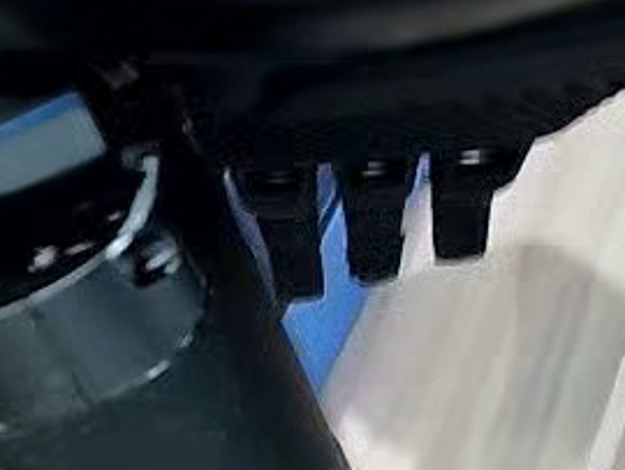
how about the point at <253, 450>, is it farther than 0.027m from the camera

Yes.

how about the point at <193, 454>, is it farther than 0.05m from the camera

Yes.

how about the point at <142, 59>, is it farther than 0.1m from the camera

No.

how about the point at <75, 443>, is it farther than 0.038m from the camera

Yes.

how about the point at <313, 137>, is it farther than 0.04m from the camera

Yes.

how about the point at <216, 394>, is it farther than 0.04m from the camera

Yes.

